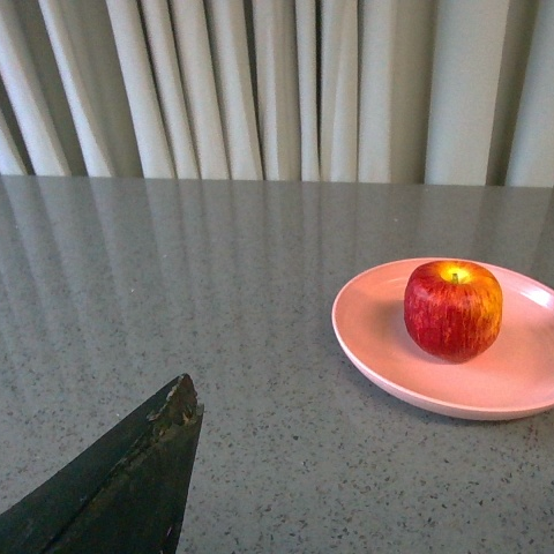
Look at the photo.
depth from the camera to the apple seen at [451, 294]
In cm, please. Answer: ~30.4 centimetres
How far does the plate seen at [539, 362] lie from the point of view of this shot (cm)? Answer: ~33.8 centimetres
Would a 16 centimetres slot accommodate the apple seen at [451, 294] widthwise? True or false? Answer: true
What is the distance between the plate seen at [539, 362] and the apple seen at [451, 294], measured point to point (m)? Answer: ~0.096 metres
